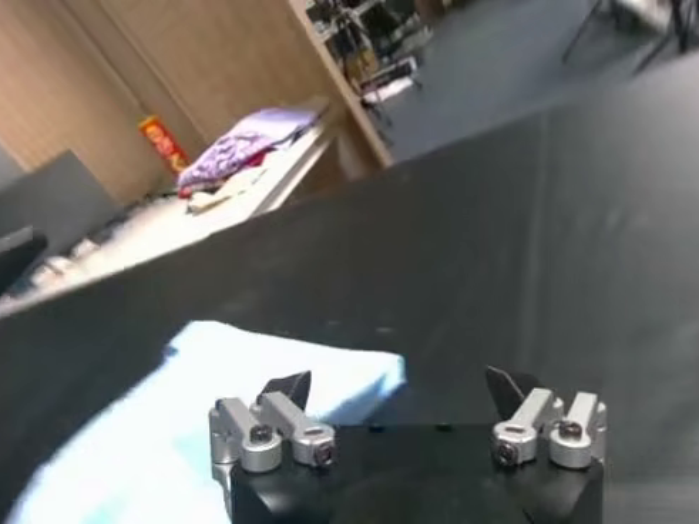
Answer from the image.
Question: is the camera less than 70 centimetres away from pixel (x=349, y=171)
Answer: nope

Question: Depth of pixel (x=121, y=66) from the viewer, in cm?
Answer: approximately 160.9 centimetres

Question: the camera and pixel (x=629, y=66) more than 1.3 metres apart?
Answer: yep

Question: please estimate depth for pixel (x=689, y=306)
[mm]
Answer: approximately 243 millimetres

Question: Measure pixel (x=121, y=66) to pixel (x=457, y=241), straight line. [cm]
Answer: approximately 160.0 centimetres

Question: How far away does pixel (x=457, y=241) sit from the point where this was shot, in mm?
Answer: approximately 412 millimetres

